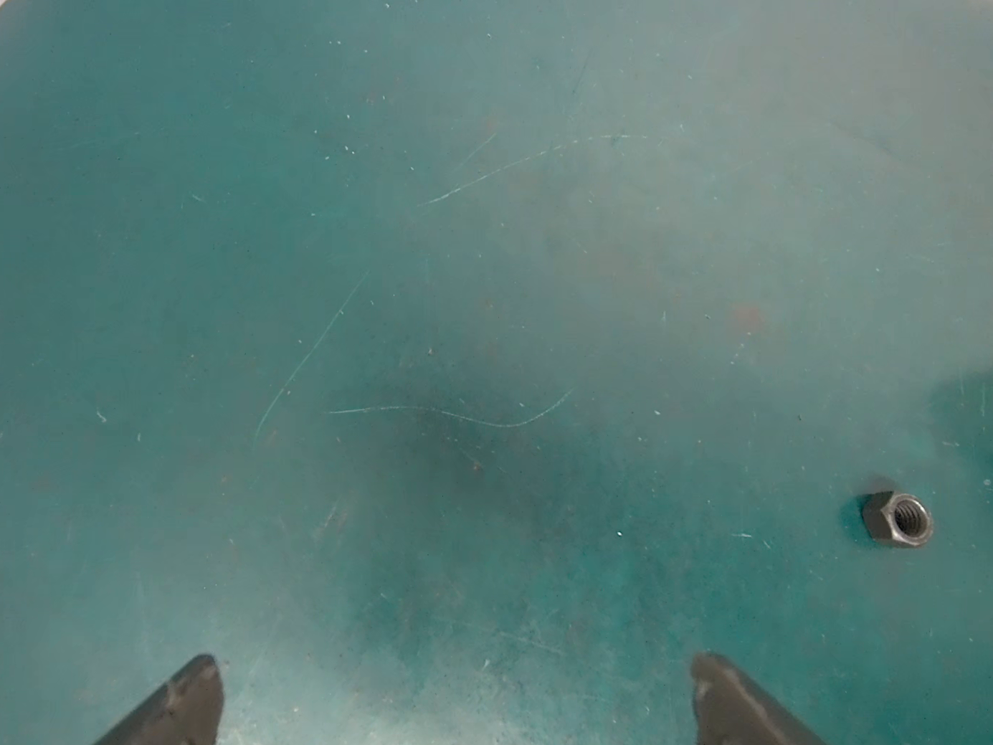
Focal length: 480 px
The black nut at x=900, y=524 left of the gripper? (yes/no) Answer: no
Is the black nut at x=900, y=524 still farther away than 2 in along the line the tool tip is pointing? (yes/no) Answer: yes
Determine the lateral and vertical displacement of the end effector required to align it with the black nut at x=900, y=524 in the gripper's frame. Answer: right: 7.7 in, then down: 1.8 in
